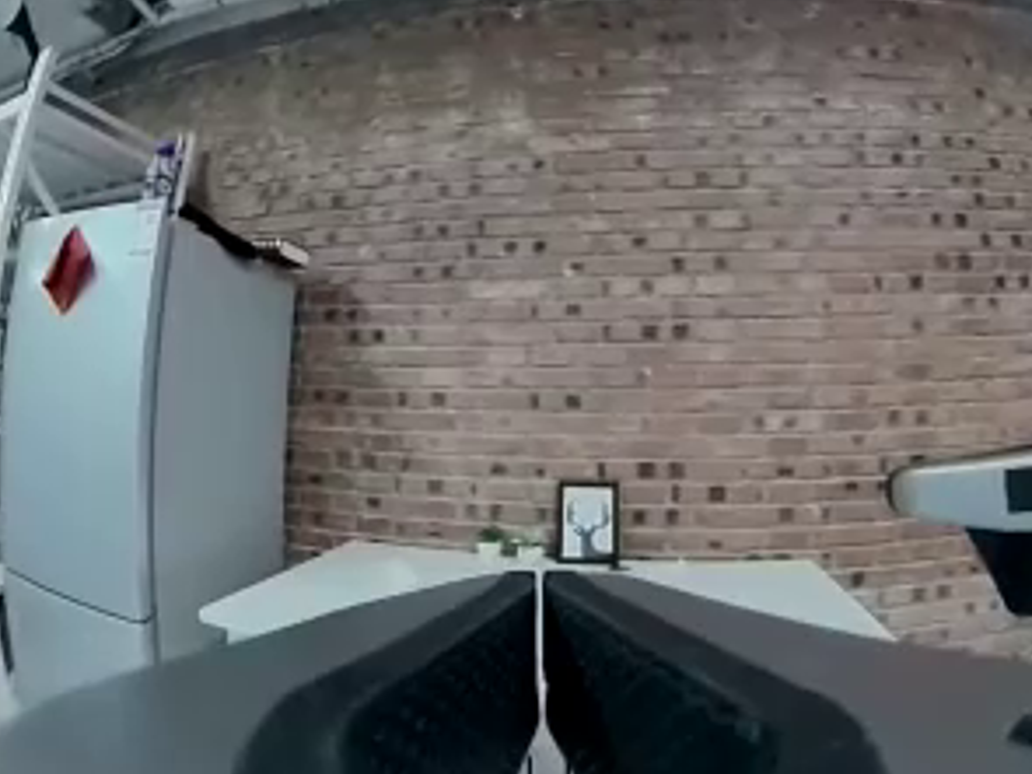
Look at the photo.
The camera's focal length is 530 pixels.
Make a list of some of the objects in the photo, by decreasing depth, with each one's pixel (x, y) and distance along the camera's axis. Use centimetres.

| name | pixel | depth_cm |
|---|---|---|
| black picture frame | [603, 548] | 123.6 |
| white refrigerator | [145, 422] | 87.9 |

